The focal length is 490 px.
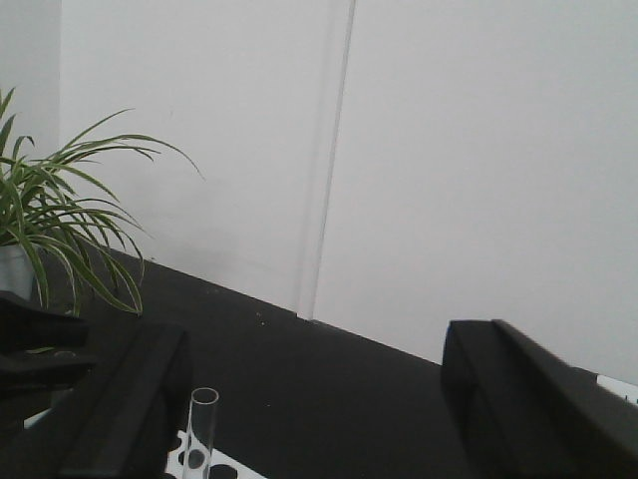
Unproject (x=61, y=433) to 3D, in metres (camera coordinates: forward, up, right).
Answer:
(0.076, -0.032, -0.040)

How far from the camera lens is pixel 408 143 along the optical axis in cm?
77.9

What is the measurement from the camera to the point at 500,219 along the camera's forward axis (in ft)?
2.39

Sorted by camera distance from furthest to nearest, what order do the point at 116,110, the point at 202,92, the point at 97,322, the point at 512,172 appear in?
1. the point at 116,110
2. the point at 202,92
3. the point at 97,322
4. the point at 512,172

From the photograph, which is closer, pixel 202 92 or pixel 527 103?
pixel 527 103

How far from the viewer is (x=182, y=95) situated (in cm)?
97.1

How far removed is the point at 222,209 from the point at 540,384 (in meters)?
0.91

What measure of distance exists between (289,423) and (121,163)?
2.368 ft

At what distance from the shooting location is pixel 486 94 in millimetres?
716

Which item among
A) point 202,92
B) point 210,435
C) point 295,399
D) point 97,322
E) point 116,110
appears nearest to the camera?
point 210,435

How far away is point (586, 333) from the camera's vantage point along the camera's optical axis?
695 mm

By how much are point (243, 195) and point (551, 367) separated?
87.4 centimetres

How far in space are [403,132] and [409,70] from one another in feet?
0.31

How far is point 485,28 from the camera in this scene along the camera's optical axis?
0.71 metres

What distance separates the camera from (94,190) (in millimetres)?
1115

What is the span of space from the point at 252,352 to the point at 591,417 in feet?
2.35

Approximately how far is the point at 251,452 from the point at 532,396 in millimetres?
514

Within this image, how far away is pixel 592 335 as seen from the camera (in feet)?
2.27

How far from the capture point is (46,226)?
2.336ft

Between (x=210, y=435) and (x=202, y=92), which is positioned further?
(x=202, y=92)

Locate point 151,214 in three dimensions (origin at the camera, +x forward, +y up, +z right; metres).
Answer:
(1.052, 0.023, -0.359)

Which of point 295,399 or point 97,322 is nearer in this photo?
point 295,399

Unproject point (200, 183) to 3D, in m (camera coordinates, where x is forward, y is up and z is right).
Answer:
(0.981, 0.083, -0.236)
